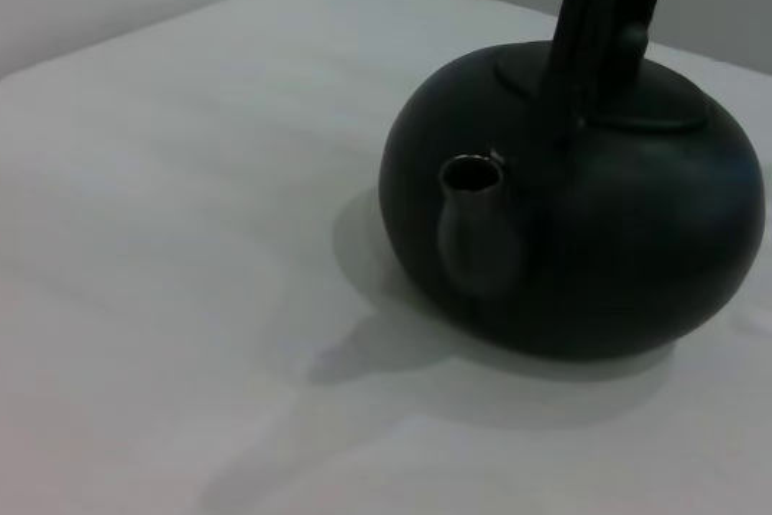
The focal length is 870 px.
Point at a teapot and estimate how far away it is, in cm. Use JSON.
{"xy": [572, 197], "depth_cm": 26.2}
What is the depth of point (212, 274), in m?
0.324
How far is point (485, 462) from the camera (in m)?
0.260
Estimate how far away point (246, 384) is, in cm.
27.5
